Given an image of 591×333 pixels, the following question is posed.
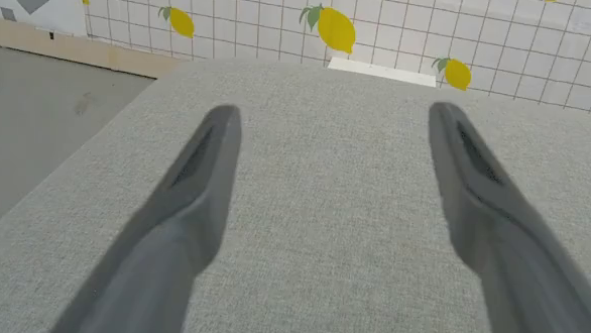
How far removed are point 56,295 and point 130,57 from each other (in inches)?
38.79

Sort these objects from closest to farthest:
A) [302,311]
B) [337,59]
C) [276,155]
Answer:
[302,311] < [276,155] < [337,59]

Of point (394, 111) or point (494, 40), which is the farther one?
point (494, 40)

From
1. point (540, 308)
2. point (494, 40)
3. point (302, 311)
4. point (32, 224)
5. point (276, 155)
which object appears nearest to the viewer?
point (540, 308)

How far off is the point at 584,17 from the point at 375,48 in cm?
39.7

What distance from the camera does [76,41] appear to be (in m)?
1.184

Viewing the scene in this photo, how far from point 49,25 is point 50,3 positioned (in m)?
0.062

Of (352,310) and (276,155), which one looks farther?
(276,155)

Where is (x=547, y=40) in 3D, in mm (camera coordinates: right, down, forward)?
(484, -239, 910)

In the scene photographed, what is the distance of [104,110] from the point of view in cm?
109.0

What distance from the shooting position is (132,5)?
1.084 meters

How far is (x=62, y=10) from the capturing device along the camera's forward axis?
113.7 centimetres

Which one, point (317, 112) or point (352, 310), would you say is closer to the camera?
point (352, 310)

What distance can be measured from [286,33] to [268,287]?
0.821 m

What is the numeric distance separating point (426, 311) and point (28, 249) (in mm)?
228

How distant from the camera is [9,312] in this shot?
27.0 cm

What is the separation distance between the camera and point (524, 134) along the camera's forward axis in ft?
1.405

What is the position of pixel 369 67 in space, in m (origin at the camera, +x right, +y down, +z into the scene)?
(0.155, -0.209, 1.022)

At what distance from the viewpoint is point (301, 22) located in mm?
1011

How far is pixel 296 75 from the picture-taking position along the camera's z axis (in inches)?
20.10

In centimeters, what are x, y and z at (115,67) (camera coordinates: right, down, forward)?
(-43.8, -24.3, 120.0)

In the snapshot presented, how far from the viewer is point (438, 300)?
0.931 ft

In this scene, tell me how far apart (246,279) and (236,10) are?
2.766ft
